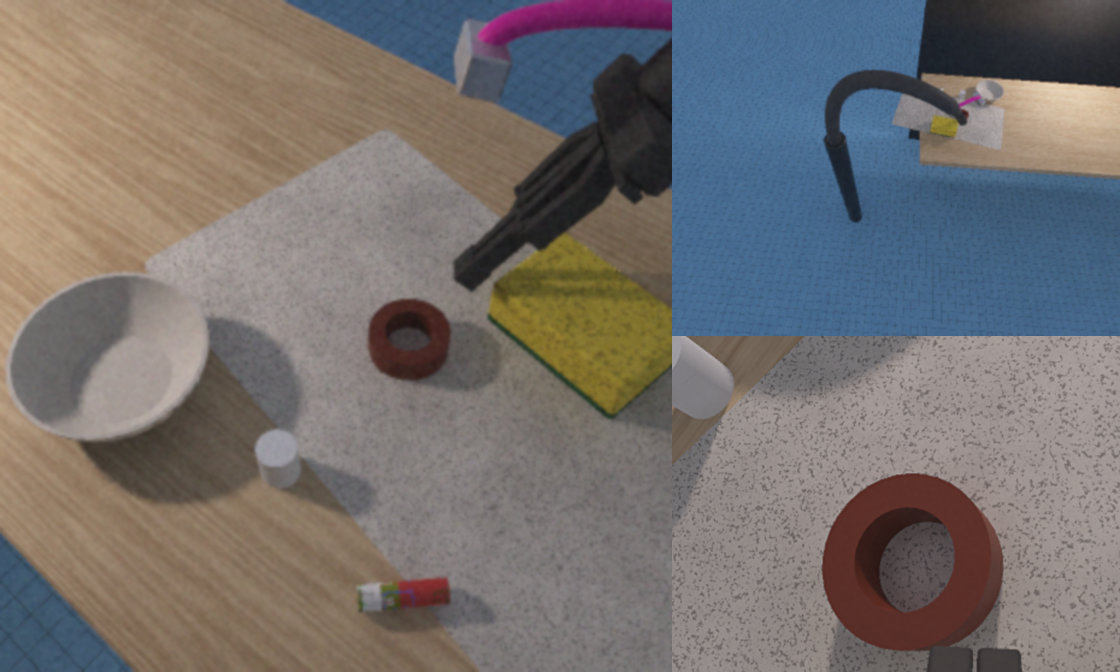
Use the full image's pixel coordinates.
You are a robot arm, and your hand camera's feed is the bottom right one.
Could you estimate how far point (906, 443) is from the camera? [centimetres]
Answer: 19.4
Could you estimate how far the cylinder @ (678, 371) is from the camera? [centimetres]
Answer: 20.7
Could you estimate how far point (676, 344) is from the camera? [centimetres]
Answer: 20.7
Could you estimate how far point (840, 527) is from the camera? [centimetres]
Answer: 17.3
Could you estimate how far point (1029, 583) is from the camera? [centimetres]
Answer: 16.4
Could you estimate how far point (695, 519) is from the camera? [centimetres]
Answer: 21.9
